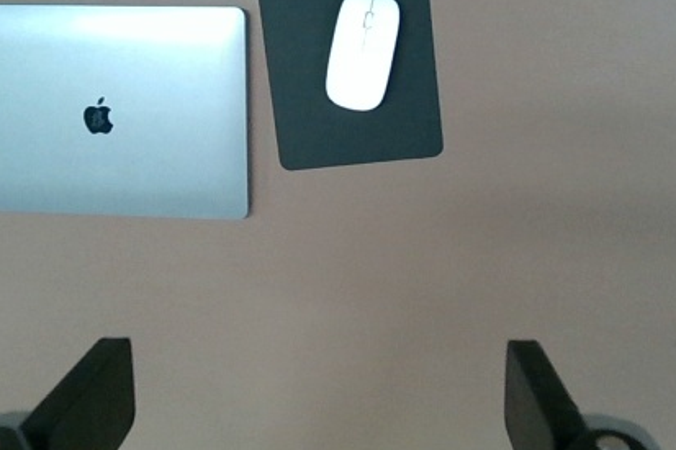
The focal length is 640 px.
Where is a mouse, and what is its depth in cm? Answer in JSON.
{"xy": [370, 15], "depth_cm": 59.0}
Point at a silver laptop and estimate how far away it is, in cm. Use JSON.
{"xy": [94, 108], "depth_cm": 63.3}
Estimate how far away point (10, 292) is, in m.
0.680
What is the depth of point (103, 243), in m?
0.665
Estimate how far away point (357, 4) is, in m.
0.590
